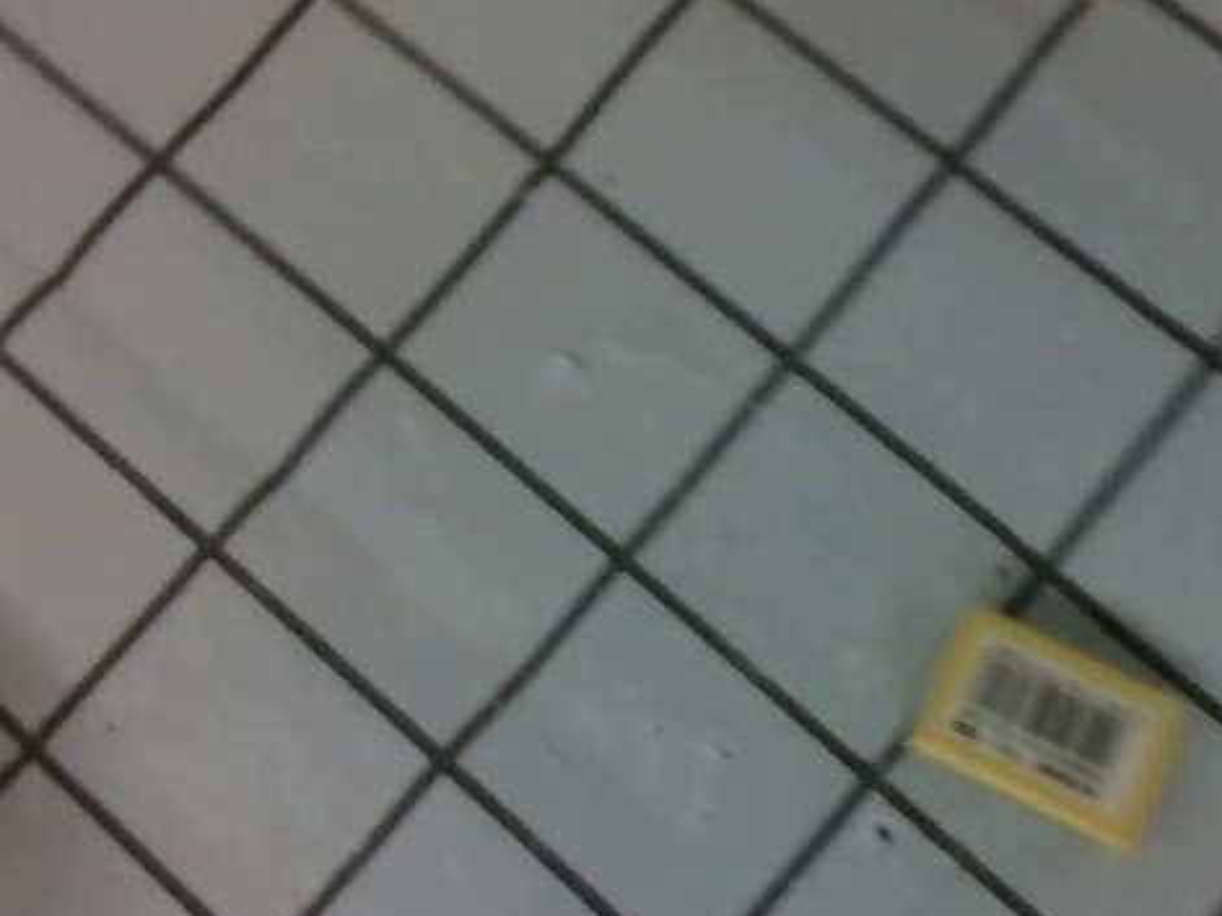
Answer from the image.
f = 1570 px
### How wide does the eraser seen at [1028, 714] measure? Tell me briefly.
Somewhere near 0.025 m.

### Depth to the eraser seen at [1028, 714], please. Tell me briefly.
About 0.239 m from the camera.

